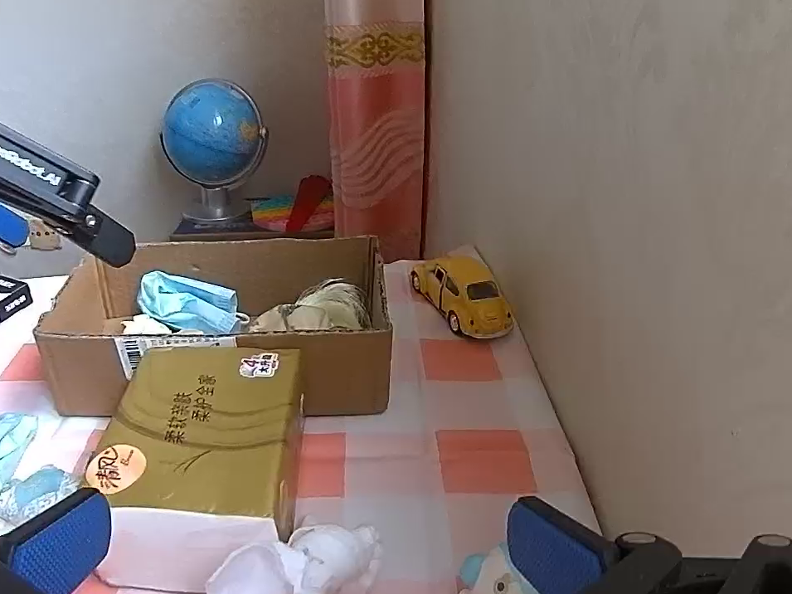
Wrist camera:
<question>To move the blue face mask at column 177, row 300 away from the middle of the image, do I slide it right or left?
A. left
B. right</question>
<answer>A.</answer>
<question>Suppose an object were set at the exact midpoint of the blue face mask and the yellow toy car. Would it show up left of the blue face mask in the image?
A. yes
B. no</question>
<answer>B.</answer>
